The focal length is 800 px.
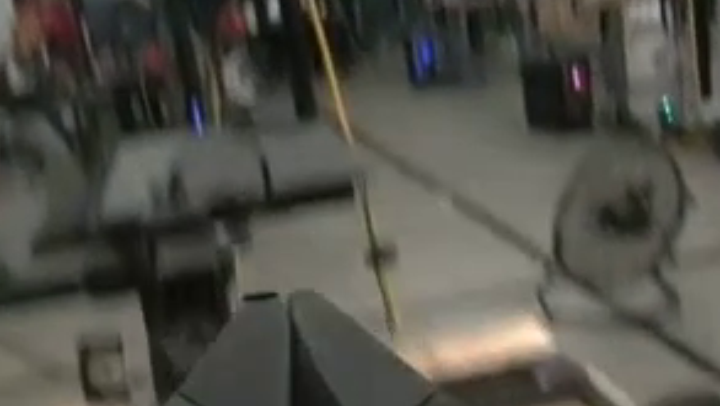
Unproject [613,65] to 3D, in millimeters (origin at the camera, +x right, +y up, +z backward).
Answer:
(1517, 852, -5270)

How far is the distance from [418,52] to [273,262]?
9.276ft

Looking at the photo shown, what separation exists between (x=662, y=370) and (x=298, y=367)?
2701 mm

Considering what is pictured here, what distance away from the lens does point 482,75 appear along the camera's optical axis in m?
6.232

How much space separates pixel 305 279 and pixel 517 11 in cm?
303.1

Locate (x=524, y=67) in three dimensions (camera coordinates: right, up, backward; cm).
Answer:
(104.8, 89.6, -554.7)

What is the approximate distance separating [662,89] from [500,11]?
1293 mm

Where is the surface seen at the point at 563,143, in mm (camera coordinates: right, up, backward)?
(1211, 364, -5203)

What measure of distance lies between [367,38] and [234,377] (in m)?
6.163

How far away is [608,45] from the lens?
5301 millimetres

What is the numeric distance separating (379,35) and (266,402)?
614.9 centimetres

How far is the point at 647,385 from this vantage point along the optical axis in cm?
252.4

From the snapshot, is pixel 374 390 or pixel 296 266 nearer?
pixel 374 390

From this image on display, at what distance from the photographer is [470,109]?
6.207 m

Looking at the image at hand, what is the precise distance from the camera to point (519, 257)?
11.683 ft

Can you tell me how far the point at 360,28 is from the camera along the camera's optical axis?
6.075 m

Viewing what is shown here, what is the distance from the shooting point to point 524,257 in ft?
11.653

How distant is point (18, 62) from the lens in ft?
15.520

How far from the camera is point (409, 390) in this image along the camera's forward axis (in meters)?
0.078
